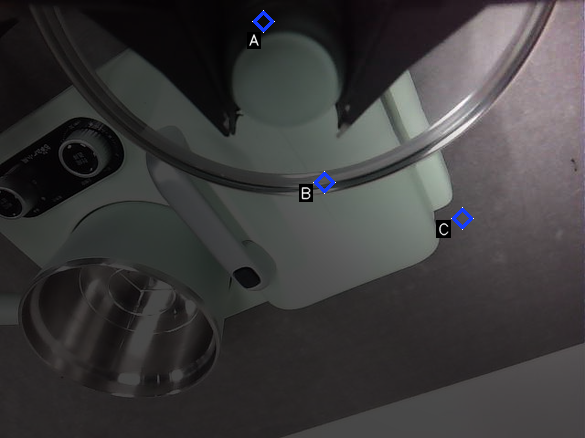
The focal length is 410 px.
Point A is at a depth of 88 millimetres.
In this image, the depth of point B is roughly 180 millimetres.
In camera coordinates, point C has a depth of 437 millimetres.
